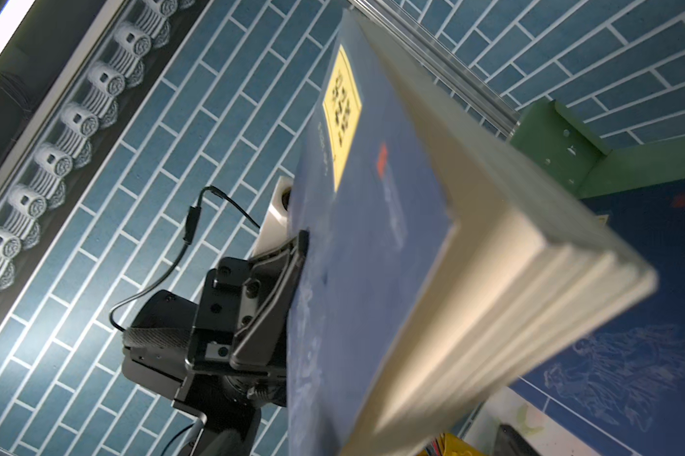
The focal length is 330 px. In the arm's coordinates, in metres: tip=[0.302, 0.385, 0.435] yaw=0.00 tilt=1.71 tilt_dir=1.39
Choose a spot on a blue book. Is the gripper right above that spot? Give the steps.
Blue book: pixel (631, 389)
Where the gripper would land: (357, 444)
Gap right in the picture ≈ 0.060 m
Gap up in the picture ≈ 0.054 m
Picture right, in the arm's axes = (cos(yaw), sin(yaw)) = (cos(0.00), sin(0.00)) = (1.000, 0.000)
Picture up, in the arm's axes = (-sin(yaw), cos(yaw)) = (0.000, 1.000)
Move = gap right × picture right + gap up × picture up = 0.060 × (1.000, 0.000) + 0.054 × (0.000, 1.000) = (0.060, 0.054) m
New position = tip + move = (0.302, 0.385) + (0.060, 0.054) = (0.362, 0.439) m
Length of the move = √(0.060² + 0.054²) = 0.081 m
Lined up (within 0.02 m)? 0.081 ≥ 0.02, so no
